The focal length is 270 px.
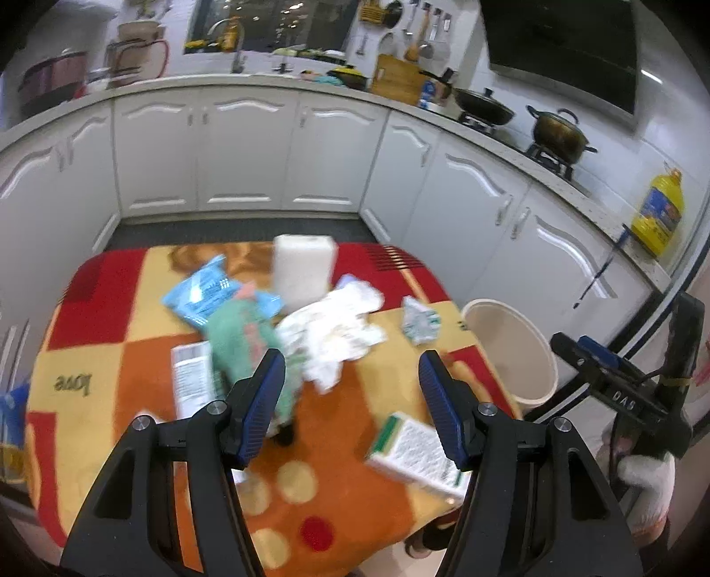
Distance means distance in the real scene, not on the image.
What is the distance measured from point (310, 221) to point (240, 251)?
3.813ft

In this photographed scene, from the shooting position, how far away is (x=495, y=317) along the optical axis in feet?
1.880

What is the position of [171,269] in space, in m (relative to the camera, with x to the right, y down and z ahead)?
(-0.241, -0.028, 0.308)

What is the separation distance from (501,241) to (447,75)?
118.4 cm

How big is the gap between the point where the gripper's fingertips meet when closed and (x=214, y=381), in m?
0.119

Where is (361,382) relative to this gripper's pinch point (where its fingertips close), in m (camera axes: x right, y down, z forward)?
(0.010, 0.058, 0.135)

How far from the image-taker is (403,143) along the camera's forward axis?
111.5cm

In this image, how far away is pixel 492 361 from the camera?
624mm

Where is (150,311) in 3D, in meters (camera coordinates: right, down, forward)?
(-0.234, 0.025, 0.253)

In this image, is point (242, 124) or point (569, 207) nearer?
point (569, 207)

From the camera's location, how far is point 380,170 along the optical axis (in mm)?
1315

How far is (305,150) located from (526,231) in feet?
3.469

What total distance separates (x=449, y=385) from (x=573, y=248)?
67.5 cm

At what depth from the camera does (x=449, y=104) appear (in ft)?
4.182

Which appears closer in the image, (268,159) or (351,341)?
(351,341)

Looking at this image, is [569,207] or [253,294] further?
[569,207]

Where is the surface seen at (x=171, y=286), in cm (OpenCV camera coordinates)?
(-22.6, -0.5, 28.9)

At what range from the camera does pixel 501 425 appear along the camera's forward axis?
0.066 m

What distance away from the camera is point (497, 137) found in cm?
118.0

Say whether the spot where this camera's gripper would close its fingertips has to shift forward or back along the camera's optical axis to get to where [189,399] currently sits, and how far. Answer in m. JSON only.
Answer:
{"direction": "forward", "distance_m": 0.029}

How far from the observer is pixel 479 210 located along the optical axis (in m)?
0.787

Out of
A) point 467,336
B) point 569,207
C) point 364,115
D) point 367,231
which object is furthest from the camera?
point 367,231

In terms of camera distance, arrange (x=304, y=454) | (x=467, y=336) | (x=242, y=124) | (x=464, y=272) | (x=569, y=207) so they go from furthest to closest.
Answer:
(x=242, y=124)
(x=464, y=272)
(x=569, y=207)
(x=467, y=336)
(x=304, y=454)

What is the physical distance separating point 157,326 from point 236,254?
158 millimetres

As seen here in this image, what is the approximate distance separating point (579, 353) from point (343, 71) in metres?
1.714

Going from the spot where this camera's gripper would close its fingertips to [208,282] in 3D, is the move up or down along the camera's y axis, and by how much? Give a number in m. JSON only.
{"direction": "up", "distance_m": 0.042}

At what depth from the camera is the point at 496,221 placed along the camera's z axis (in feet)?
2.391
